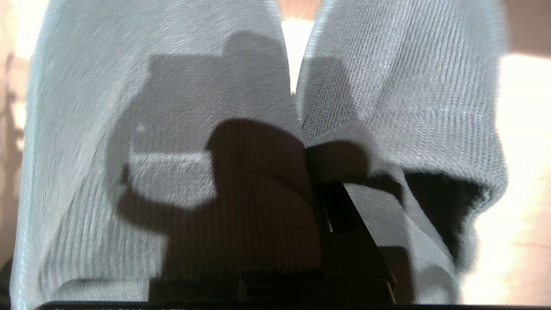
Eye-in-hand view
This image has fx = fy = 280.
Q: Estimate depth: the point at (499, 230). I need it in centimetres. No need to be exact.
A: 49 cm
Q: Is the separation between the point at (529, 218) and the camera under 67 cm? (yes/no)
A: yes
Q: What's the 3D distance the point at (499, 230) to the point at (527, 189) in centimetres? No need to be exact.
A: 8 cm
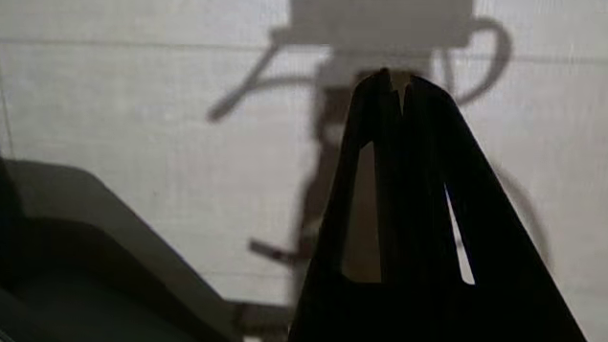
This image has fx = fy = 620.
Q: Estimate depth: the point at (152, 241). I need it in centimetres. No need to be exact.
A: 54 cm
Q: Is the separation between the point at (567, 169) and the camera under 90 cm? (yes/no)
A: yes
Q: What's the 3D distance the point at (204, 205) to the point at (270, 203) in centimetres? No need to be exact.
A: 5 cm
